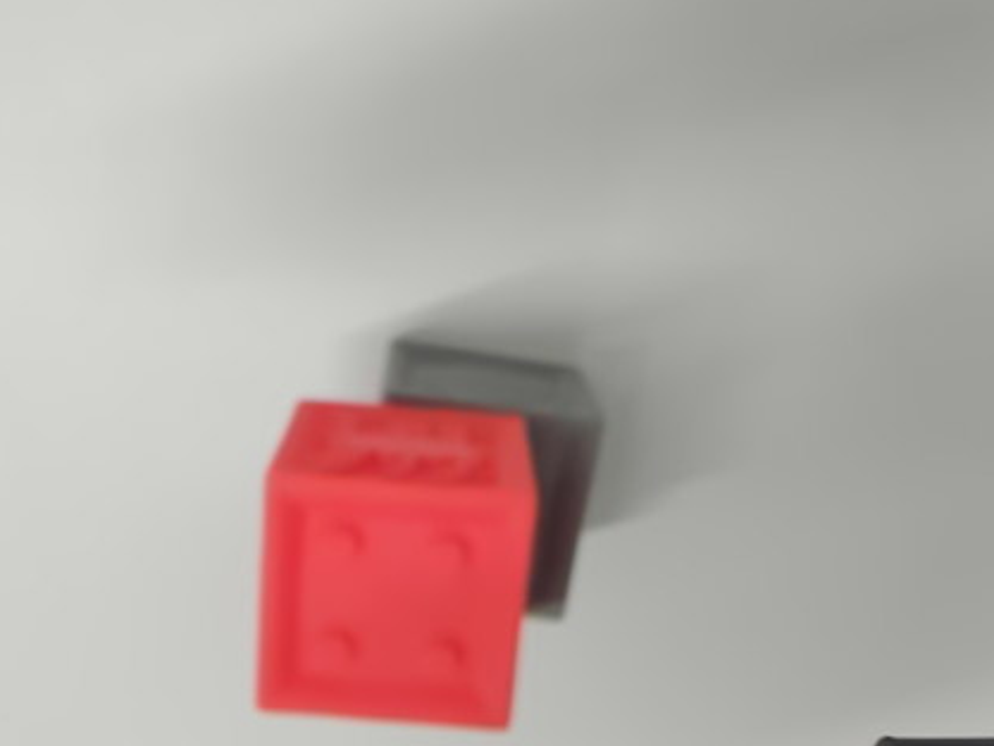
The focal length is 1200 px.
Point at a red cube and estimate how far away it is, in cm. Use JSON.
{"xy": [399, 535], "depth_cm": 23.9}
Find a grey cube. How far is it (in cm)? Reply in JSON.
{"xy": [425, 375], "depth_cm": 30.9}
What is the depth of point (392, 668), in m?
0.247
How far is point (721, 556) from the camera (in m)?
0.351
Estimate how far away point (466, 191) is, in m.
0.321
